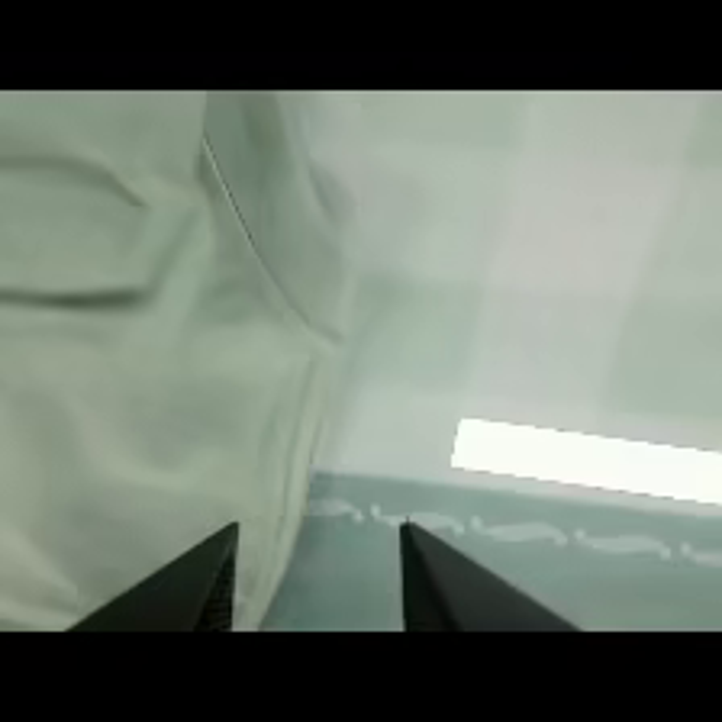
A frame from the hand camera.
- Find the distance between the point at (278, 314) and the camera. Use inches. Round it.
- 9 in from the camera.
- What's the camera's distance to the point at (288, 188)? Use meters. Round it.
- Somewhere near 0.20 m.
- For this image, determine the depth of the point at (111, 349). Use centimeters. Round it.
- The point at (111, 349) sits about 24 cm away.
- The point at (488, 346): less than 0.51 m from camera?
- yes
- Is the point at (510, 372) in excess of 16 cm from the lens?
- yes
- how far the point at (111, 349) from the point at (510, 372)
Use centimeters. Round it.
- About 13 cm.
